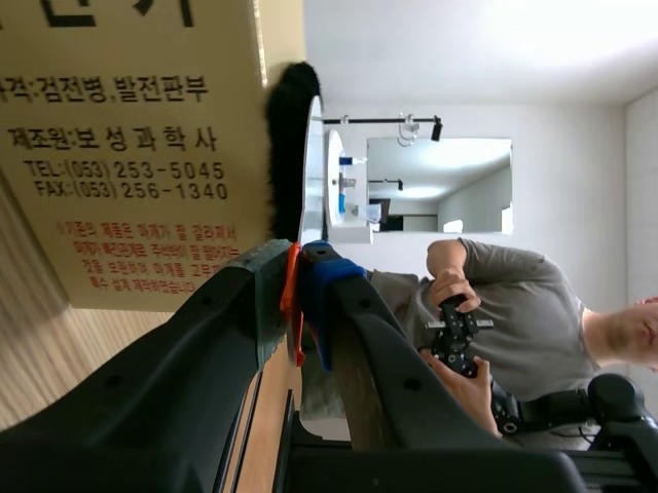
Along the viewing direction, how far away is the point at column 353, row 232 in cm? Depth: 236 centimetres.
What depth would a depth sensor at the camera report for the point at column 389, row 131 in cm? The depth is 257 centimetres.
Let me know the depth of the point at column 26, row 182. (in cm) The point at column 26, row 182 sits about 14 centimetres away.
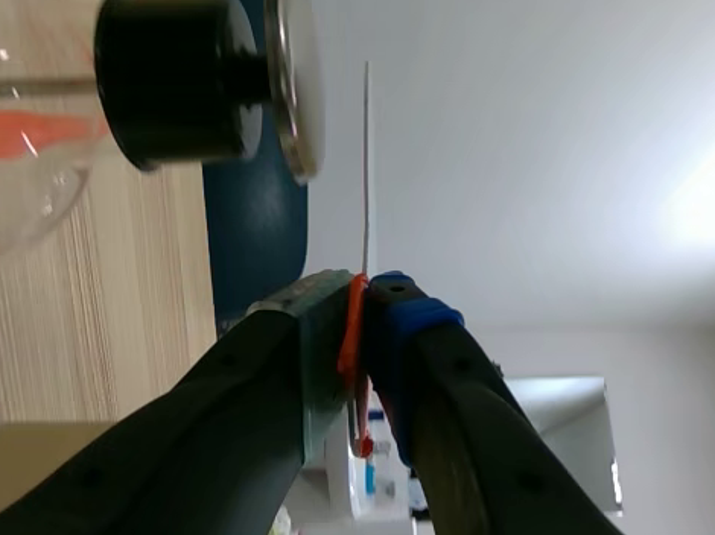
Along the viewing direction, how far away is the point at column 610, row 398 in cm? Depth: 255 centimetres.
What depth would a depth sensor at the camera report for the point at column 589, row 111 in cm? The depth is 135 centimetres.
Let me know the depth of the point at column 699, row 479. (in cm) The point at column 699, row 479 sits about 237 centimetres away.
